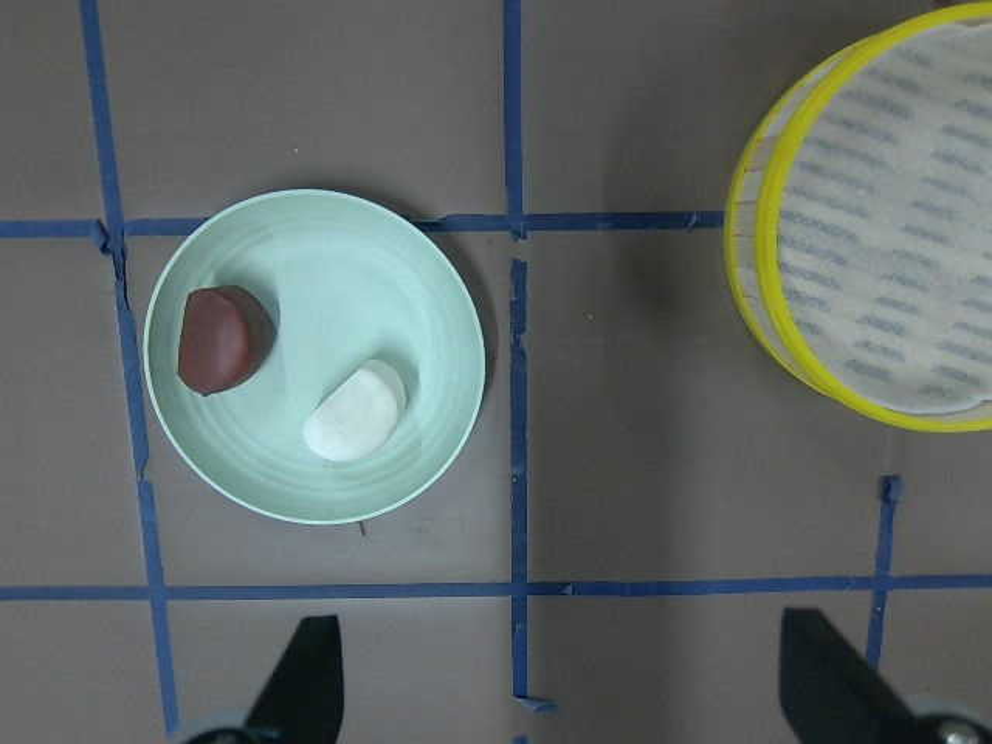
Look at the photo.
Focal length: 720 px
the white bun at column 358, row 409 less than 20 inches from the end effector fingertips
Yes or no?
Yes
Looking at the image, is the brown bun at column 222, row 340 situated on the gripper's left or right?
left
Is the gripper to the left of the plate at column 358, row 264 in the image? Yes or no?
No
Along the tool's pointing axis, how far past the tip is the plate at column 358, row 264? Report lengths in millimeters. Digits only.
282
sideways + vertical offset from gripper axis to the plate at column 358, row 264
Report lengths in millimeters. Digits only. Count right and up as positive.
[-99, 92]
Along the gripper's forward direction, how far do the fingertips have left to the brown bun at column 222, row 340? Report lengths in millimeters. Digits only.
250
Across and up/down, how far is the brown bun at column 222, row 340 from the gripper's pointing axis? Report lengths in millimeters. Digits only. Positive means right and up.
[-170, 49]
